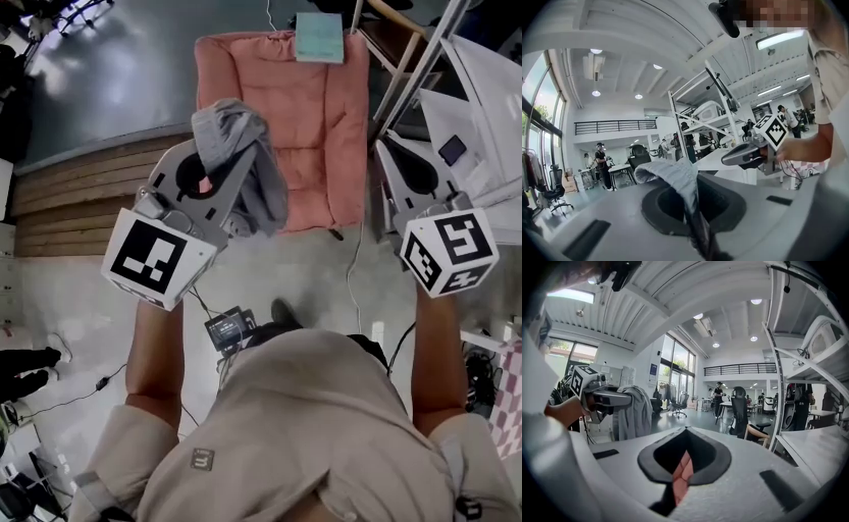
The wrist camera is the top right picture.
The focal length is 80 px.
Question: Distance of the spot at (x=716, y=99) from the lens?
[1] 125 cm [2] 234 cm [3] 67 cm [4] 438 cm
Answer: [1]

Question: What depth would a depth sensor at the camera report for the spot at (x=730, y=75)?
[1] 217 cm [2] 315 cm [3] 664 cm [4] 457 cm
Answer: [1]

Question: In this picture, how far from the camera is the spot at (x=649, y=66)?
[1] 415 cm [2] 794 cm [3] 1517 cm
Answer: [1]

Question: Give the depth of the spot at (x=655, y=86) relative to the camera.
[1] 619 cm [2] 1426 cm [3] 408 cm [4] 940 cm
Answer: [1]

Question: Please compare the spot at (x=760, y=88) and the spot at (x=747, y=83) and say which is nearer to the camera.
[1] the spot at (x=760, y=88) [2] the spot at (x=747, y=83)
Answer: [2]

